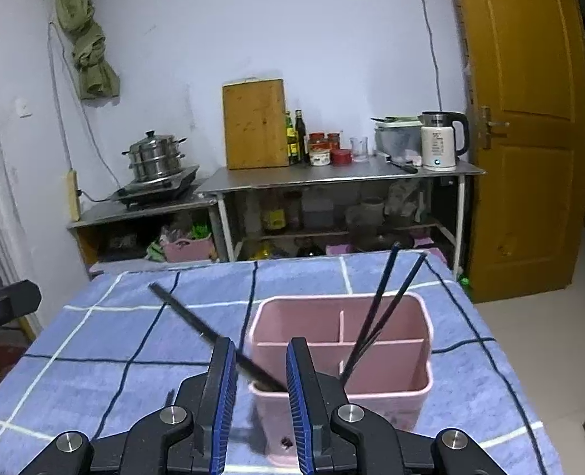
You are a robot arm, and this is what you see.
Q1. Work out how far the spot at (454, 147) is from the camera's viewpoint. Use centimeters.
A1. 123.4 centimeters

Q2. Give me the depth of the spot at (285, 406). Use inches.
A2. 9.6 inches

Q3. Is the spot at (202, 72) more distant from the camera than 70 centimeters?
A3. yep

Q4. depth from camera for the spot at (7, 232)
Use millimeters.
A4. 1011 millimeters

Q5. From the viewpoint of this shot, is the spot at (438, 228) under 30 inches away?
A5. nope

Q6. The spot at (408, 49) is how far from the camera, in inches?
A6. 58.5 inches

